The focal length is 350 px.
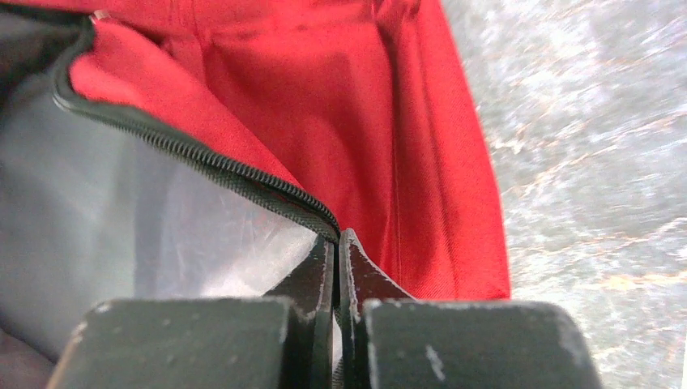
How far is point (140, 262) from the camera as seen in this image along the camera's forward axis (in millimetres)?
280

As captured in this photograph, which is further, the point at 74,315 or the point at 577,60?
the point at 74,315

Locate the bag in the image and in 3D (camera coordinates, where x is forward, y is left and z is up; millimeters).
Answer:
(389, 121), at (246, -33, 52)

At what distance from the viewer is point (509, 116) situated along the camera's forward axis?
257 millimetres

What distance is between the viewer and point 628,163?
0.25 meters

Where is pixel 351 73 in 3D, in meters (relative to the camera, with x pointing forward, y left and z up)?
(0.244, -0.007, 0.085)

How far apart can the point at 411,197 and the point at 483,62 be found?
4.56 inches

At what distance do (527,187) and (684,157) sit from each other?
105 mm

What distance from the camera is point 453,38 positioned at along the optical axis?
260 millimetres

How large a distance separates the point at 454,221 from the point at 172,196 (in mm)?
215

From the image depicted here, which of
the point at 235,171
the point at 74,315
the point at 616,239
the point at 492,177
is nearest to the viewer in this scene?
the point at 235,171

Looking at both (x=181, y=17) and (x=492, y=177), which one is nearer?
(x=492, y=177)

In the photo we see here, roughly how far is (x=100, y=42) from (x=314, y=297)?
0.24m

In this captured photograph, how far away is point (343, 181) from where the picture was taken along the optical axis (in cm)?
25.1

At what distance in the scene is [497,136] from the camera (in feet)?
0.85

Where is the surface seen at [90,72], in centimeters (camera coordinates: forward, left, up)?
(20.3, 14.7, 7.2)

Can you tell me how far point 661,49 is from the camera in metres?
0.24

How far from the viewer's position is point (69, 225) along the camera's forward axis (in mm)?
281
